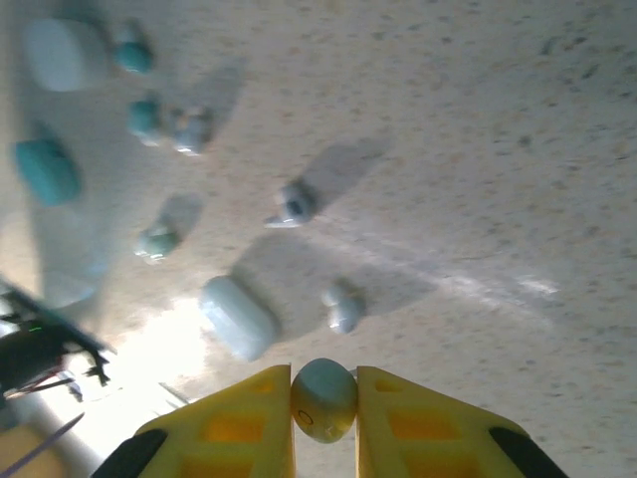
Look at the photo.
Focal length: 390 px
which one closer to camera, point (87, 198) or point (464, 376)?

point (464, 376)

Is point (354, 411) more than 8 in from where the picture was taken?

nope

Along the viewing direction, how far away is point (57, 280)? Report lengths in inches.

16.9

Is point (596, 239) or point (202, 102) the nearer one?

point (596, 239)

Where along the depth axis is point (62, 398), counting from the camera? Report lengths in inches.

23.5

